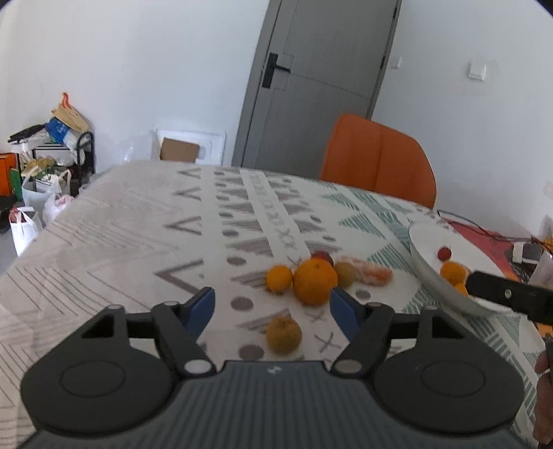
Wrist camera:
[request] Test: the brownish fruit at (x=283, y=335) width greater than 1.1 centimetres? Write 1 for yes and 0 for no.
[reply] 1
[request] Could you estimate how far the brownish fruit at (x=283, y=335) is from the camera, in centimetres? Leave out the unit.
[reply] 16.6
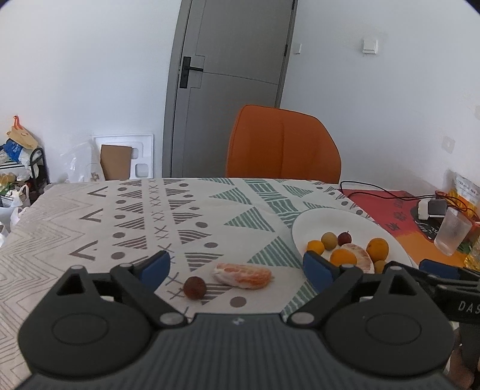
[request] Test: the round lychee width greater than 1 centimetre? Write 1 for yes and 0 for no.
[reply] 1
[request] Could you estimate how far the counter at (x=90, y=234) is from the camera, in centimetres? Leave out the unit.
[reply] 26.3
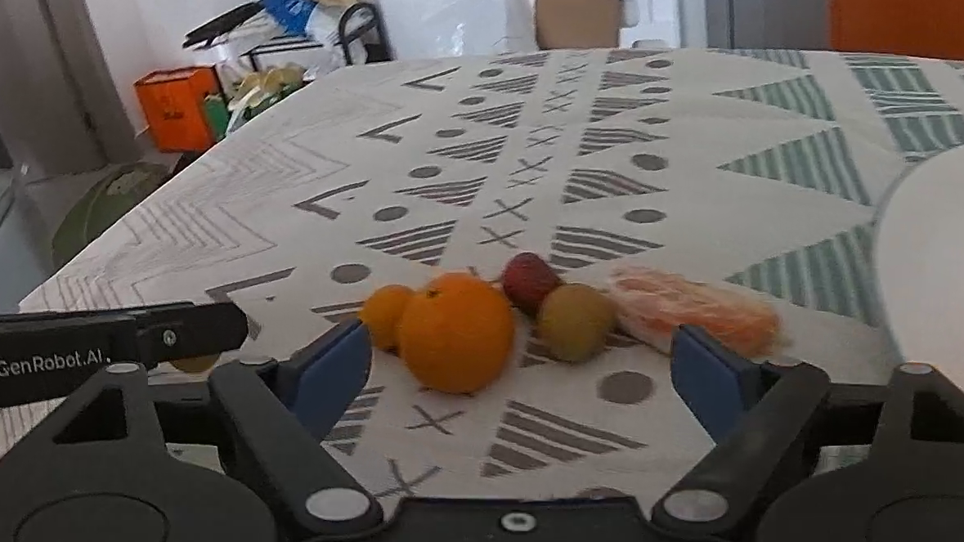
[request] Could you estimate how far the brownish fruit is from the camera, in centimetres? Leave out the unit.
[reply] 20.2
